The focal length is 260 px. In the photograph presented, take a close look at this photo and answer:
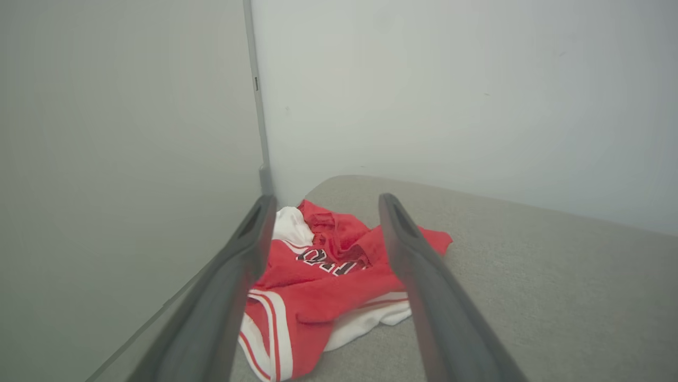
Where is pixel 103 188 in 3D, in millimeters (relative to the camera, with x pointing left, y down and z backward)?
(420, 8, -452)

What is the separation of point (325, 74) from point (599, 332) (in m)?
0.687

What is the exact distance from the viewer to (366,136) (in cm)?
71.1

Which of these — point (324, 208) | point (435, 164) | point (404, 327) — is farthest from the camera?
point (435, 164)

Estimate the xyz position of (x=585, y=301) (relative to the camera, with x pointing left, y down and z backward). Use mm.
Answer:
(-274, 130, -269)

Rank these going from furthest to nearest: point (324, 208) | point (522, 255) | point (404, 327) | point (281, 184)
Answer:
point (281, 184) > point (324, 208) > point (522, 255) > point (404, 327)

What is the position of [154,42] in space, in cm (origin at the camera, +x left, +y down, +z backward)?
(35.0, -27.1, -48.4)

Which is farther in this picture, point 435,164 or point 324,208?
point 435,164

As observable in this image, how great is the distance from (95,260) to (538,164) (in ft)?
3.011

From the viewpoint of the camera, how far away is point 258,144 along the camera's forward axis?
82.8cm

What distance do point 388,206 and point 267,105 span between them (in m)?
0.793

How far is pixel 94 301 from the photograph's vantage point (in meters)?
0.468

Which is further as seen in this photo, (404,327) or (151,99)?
(151,99)

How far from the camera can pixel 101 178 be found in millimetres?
446

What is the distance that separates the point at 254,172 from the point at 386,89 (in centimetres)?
48.0

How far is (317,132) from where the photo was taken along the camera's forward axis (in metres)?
0.774

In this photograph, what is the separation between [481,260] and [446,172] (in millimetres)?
365

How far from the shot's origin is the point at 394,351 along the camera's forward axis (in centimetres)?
23.8

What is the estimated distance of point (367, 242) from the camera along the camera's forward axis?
281mm

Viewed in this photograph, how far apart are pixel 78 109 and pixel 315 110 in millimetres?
504

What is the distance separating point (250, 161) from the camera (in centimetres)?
81.1

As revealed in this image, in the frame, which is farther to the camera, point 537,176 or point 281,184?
point 281,184

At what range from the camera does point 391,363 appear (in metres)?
0.230
